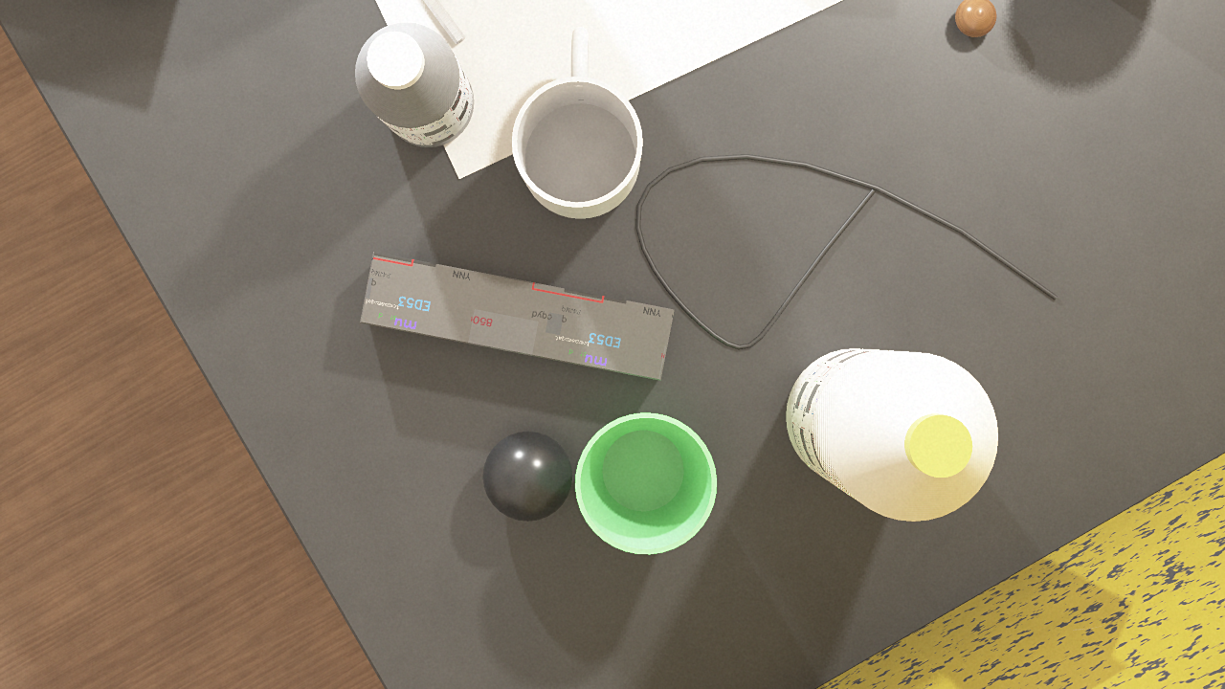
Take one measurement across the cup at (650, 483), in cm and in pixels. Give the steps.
Physical span ≈ 8.4 cm
Endpoints: (575, 483), (716, 483)
Apparent span = 716 - 575 = 141 px
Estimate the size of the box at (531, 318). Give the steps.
Physical span ≈ 19.1 cm
Endpoints: (366, 287), (667, 345)
Apparent span = sqrt((667 - 366)^2 + (345 - 287)^2) = 307 px
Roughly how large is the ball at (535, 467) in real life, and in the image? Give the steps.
Physical span ≈ 5.5 cm
Endpoints: (496, 507), (559, 444)
Apparent span = sqrt((559 - 496)^2 + (507 - 444)^2) = 89 px
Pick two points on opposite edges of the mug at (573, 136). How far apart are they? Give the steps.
Physical span ≈ 8.3 cm
Endpoints: (543, 86), (615, 206)
Apparent span = sqrt((615 - 543)^2 + (206 - 86)^2) = 140 px
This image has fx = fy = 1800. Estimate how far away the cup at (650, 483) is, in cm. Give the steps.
Depth = focal length * physical span / apparent span = 1800 * 8.4 / 141 = 107.2 cm
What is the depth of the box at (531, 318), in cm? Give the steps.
Depth = focal length * physical span / apparent span = 1800 * 19.1 / 307 = 112.0 cm
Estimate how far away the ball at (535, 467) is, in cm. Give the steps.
Depth = focal length * physical span / apparent span = 1800 * 5.5 / 89 = 111.2 cm
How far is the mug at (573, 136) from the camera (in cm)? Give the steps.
Depth = focal length * physical span / apparent span = 1800 * 8.3 / 140 = 106.7 cm
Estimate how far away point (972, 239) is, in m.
1.166
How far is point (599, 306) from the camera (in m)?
1.127
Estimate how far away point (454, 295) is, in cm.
112.7
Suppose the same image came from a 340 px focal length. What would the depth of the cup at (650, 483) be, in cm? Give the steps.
Depth = focal length * physical span / apparent span = 340 * 8.4 / 141 = 20.3 cm
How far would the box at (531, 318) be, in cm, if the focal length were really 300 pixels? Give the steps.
Depth = focal length * physical span / apparent span = 300 * 19.1 / 307 = 18.7 cm
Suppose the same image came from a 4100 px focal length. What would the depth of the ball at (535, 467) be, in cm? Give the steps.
Depth = focal length * physical span / apparent span = 4100 * 5.5 / 89 = 253.4 cm
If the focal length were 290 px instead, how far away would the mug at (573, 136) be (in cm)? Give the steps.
Depth = focal length * physical span / apparent span = 290 * 8.3 / 140 = 17.2 cm
